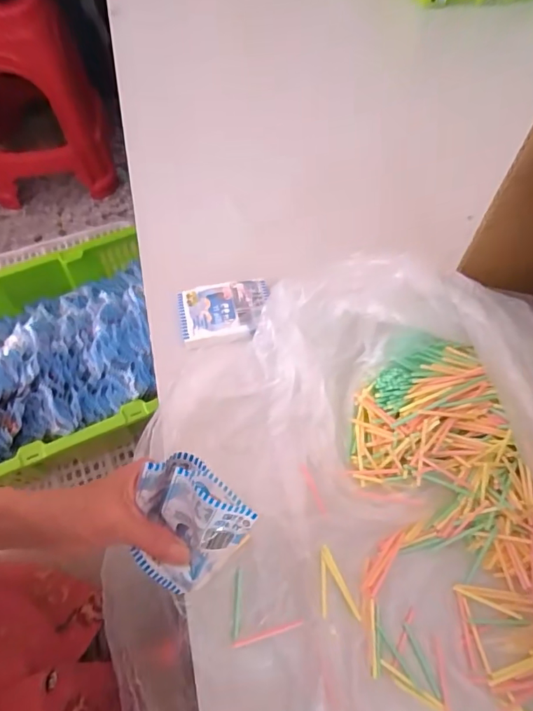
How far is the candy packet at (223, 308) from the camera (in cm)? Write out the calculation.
Edges: (178, 310), (269, 296)
Physical size ~ 10.2 cm
Apparent size = sqrt((269 - 178)**2 + (310 - 296)**2) = 92 px
Focal length ~ 470 px
Distance from the camera = focal length * physical size / apparent size = 470 * 10.2 / 92 = 52.1 cm
